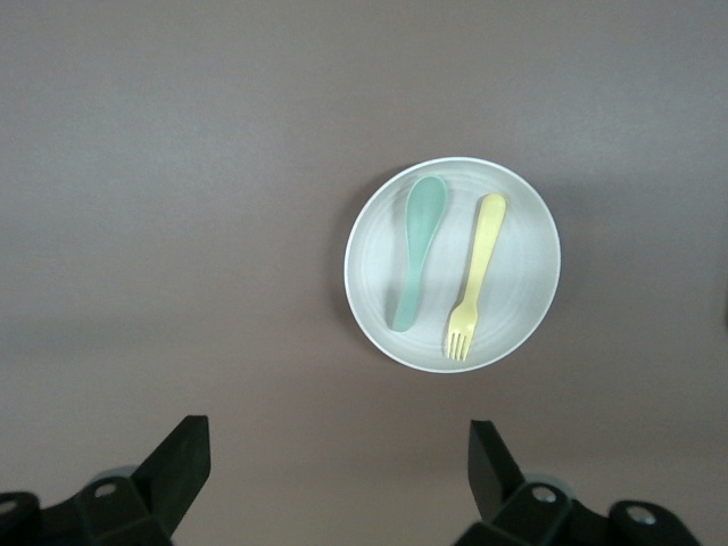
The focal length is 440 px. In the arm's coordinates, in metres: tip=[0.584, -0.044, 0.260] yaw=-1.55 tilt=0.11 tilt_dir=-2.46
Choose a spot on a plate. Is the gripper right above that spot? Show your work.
Plate: at (521, 278)
Where the gripper would land: (337, 294)
Error right in the picture ≈ 0.178 m
Error up in the picture ≈ 0.011 m
Picture right, in the arm's axes = (cos(yaw), sin(yaw)) = (cos(-1.55), sin(-1.55)) = (0.021, -1.000)
Picture up, in the arm's axes = (-sin(yaw), cos(yaw)) = (1.000, 0.021)
Move = error right · picture right + error up · picture up = 0.178 · (0.021, -1.000) + 0.011 · (1.000, 0.021) = (0.015, -0.178) m
New position = tip + move = (0.584, -0.044) + (0.015, -0.178) = (0.599, -0.222) m
Distance to move = √(0.015² + (-0.178)²) = 0.179 m
Lined up (within 0.02 m)? 0.179 ≥ 0.02, so no
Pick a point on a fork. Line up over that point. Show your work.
Fork: at (491, 211)
Where the gripper would land: (337, 294)
Error right in the picture ≈ 0.144 m
Error up in the picture ≈ 0.076 m
Picture right, in the arm's axes = (cos(yaw), sin(yaw)) = (cos(-1.55), sin(-1.55)) = (0.021, -1.000)
Picture up, in the arm's axes = (-sin(yaw), cos(yaw)) = (1.000, 0.021)
Move = error right · picture right + error up · picture up = 0.144 · (0.021, -1.000) + 0.076 · (1.000, 0.021) = (0.079, -0.142) m
New position = tip + move = (0.584, -0.044) + (0.079, -0.142) = (0.663, -0.186) m
Distance to move = √(0.079² + (-0.142)²) = 0.162 m
Already lined up (within 0.02 m)? 0.162 ≥ 0.02, so no
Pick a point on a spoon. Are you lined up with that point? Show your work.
Spoon: at (428, 193)
Where the gripper would land: (337, 294)
Error right in the picture ≈ 0.083 m
Error up in the picture ≈ 0.092 m
Picture right, in the arm's axes = (cos(yaw), sin(yaw)) = (cos(-1.55), sin(-1.55)) = (0.021, -1.000)
Picture up, in the arm's axes = (-sin(yaw), cos(yaw)) = (1.000, 0.021)
Move = error right · picture right + error up · picture up = 0.083 · (0.021, -1.000) + 0.092 · (1.000, 0.021) = (0.094, -0.081) m
New position = tip + move = (0.584, -0.044) + (0.094, -0.081) = (0.678, -0.125) m
Distance to move = √(0.094² + (-0.081)²) = 0.124 m
Lined up (within 0.02 m)? 0.124 ≥ 0.02, so no
